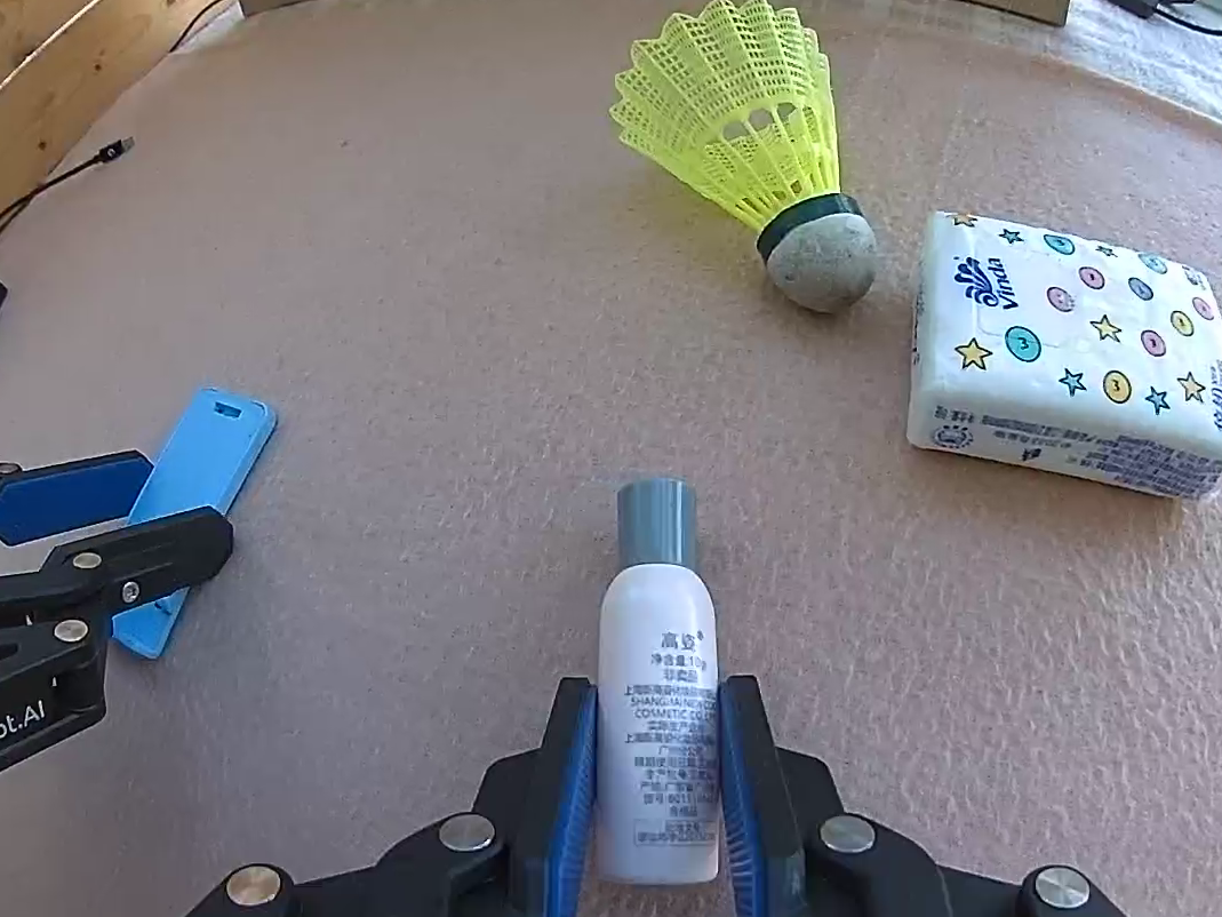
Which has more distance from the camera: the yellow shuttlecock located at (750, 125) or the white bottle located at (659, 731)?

The yellow shuttlecock is deeper.

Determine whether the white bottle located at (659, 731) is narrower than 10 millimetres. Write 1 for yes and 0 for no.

0

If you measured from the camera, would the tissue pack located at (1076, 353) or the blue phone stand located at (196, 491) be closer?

The tissue pack is closer.

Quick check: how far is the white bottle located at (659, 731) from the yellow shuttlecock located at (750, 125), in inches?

That's roughly 5.3 inches.

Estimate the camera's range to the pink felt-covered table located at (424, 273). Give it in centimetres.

Roughly 19.2 centimetres.

